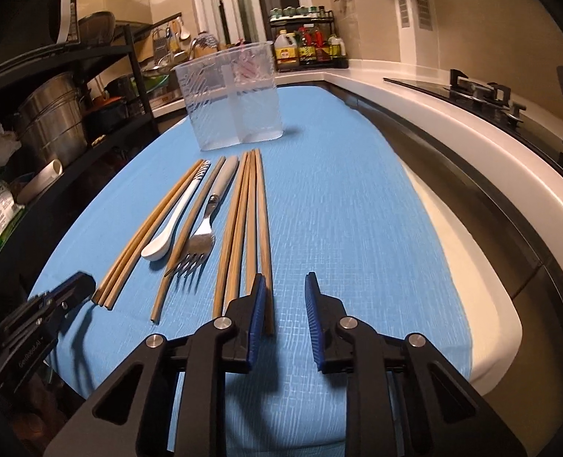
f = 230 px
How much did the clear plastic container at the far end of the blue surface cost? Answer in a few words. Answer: Can't tell from the photo.
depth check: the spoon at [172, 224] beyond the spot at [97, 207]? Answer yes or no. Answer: No
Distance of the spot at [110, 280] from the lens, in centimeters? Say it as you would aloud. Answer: Fifteen centimetres
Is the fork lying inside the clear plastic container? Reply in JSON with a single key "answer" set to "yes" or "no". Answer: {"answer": "no"}
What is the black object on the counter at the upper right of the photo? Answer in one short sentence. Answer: It is a gas stove burner.
